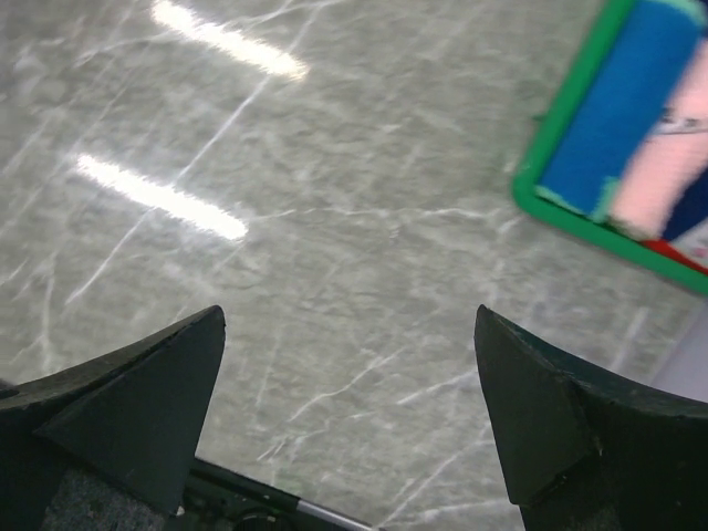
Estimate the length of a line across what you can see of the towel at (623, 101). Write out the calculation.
True size ≈ 4.9 cm
Edges: (591, 84), (657, 120)
Size in the image = √((657 - 591)² + (120 - 84)²) = 75 px
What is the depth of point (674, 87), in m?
0.266
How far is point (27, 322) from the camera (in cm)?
39.2
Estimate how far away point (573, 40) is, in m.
0.314
